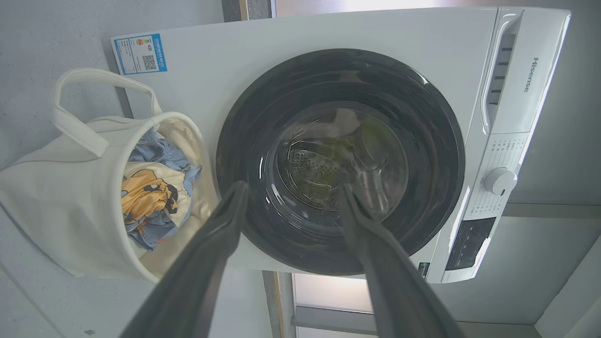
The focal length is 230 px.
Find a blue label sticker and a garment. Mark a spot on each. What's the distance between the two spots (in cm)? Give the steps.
Blue label sticker: pixel (141, 53), depth ≈ 44.7 cm
Garment: pixel (155, 197), depth ≈ 37.6 cm
Offset in the image plane ≈ 28.2 cm
Depth offset = 44.7 - 37.6 = 7.1 cm
Straight-line distance = sqrt(offset in the image plane^2 + depth offset^2) = sqrt(28.2^2 + 7.1^2) = 29.1 cm
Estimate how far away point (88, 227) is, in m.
0.299
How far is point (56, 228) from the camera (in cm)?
31.2
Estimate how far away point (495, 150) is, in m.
0.442
